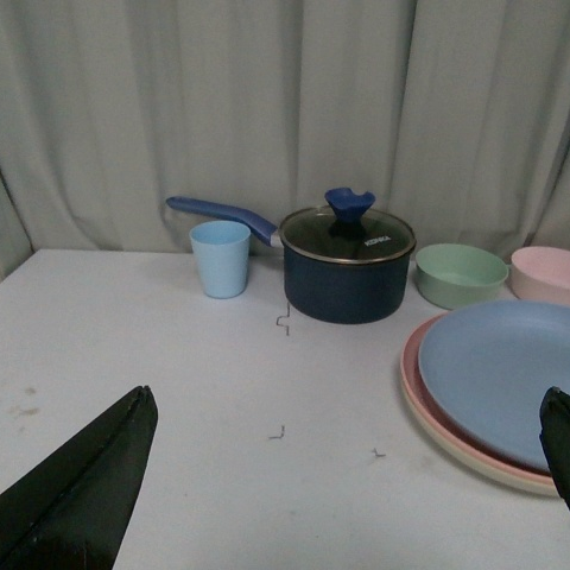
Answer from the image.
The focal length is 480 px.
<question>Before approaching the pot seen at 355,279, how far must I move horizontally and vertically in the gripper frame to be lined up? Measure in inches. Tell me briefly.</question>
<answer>You'd move 2.4 inches to the right and 7.4 inches down.</answer>
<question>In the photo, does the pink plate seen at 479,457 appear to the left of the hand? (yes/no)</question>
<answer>no</answer>
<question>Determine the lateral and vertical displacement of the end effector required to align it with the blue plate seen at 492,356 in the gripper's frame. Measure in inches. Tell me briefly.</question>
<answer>You'd move 7.9 inches to the right and 9.5 inches down.</answer>
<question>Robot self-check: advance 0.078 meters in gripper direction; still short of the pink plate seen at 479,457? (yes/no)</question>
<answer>yes</answer>
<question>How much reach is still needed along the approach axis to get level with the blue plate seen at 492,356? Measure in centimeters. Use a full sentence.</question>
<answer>The approach-axis offset between the TCP and the blue plate seen at 492,356 is 32.2 centimeters.</answer>
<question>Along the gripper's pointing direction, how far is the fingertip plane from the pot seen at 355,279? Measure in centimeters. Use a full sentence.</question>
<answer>The remaining forward travel before the fingers are even with the pot seen at 355,279 is 39.6 centimeters.</answer>
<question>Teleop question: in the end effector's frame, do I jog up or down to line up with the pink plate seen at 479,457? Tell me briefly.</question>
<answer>The gripper should go down.</answer>
